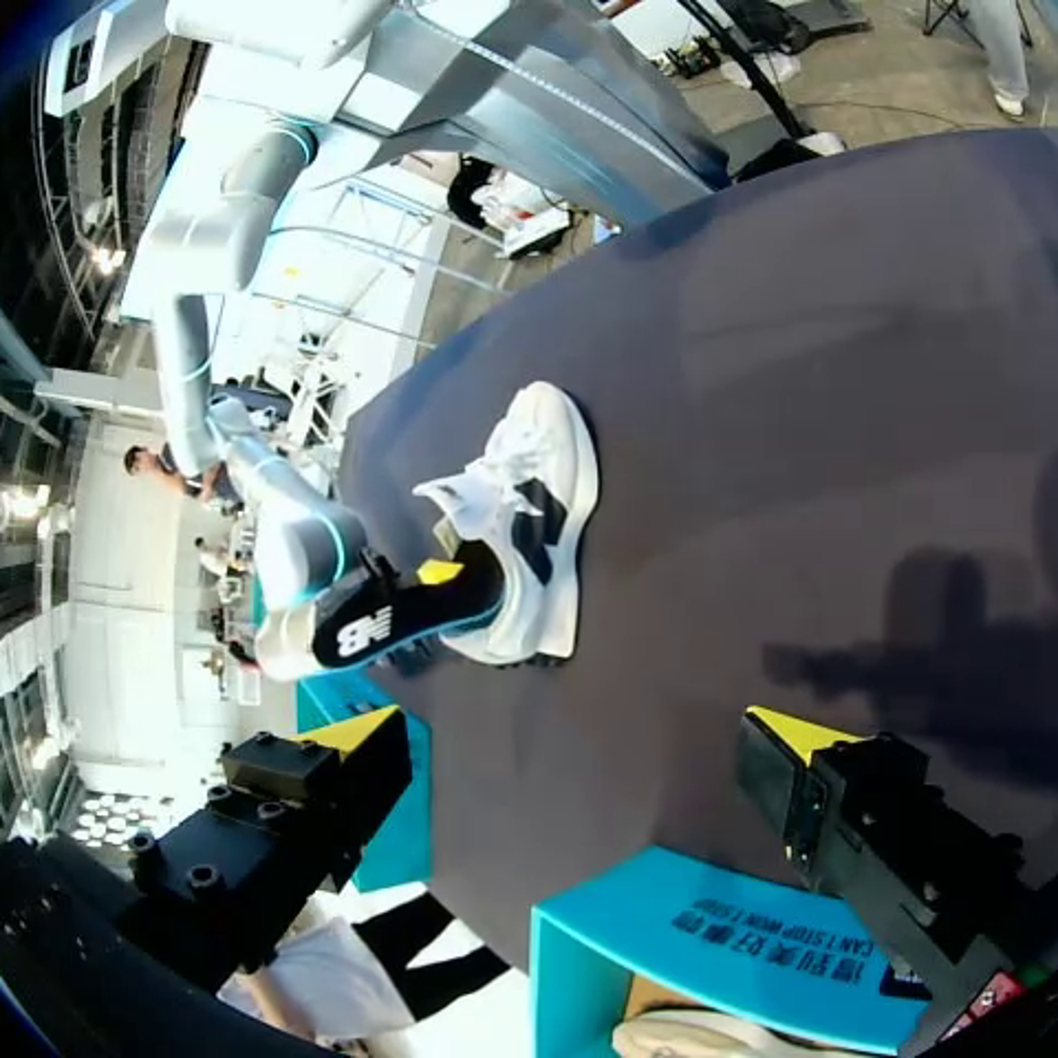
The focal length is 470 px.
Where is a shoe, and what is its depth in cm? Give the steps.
Pixel: (523, 501)
Endpoints: (496, 425), (538, 653)
Apparent size = √((538 - 496)² + (653 - 425)²) = 232 px
Real size ≈ 22.4 cm
Depth = focal length × real size / apparent size = 470 × 22.4 / 232 = 45.4 cm
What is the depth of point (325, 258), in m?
2.94
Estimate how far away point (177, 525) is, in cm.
466.1
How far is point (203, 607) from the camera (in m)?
4.96
